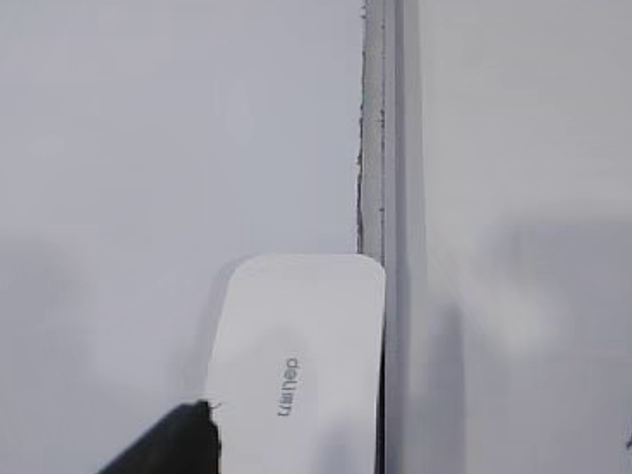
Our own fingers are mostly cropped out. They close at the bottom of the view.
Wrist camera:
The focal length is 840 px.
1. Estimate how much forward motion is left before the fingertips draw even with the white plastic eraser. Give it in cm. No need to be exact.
It's 16cm.
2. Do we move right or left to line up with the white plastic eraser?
Confirmed: left.
